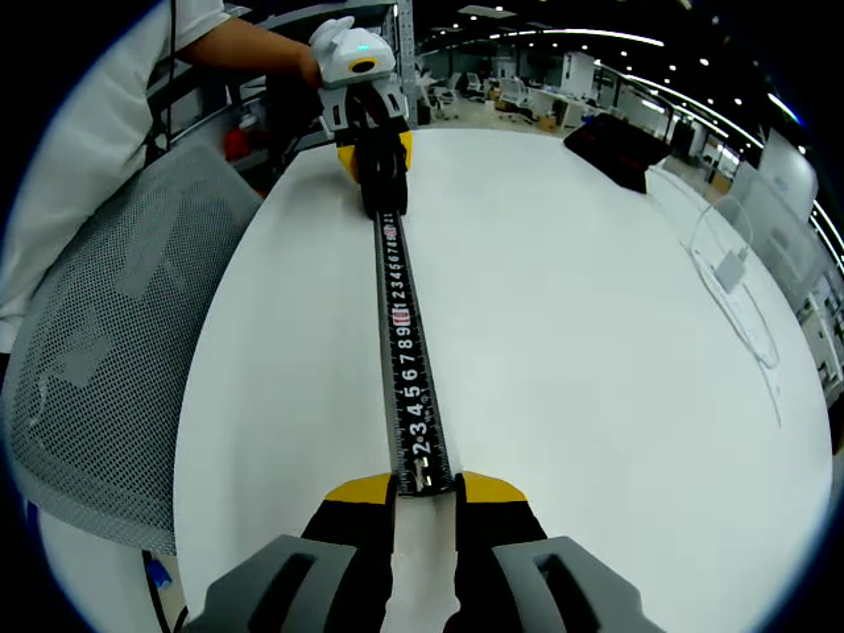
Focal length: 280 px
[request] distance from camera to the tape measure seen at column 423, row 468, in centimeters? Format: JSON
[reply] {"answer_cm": 11.3}
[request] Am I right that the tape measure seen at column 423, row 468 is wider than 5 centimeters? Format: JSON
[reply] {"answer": false}
